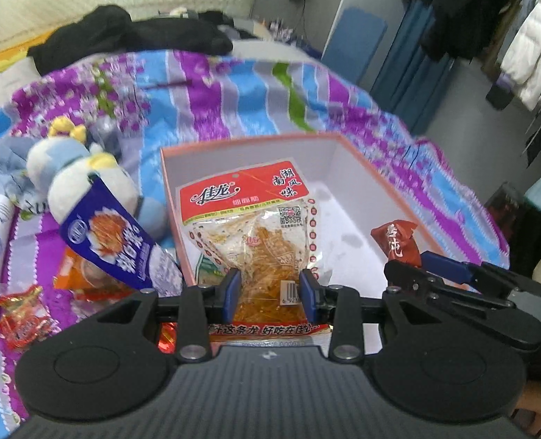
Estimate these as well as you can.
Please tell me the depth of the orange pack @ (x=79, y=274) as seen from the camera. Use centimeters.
Roughly 23.1 cm.

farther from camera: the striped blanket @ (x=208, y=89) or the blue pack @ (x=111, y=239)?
The striped blanket.

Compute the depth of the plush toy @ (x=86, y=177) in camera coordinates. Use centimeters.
It's 25.7 cm away.

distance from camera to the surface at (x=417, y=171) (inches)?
Around 24.4 in.

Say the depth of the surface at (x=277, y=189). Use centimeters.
About 20.1 cm from the camera.

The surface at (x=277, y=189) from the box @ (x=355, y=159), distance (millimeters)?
approx 268 mm

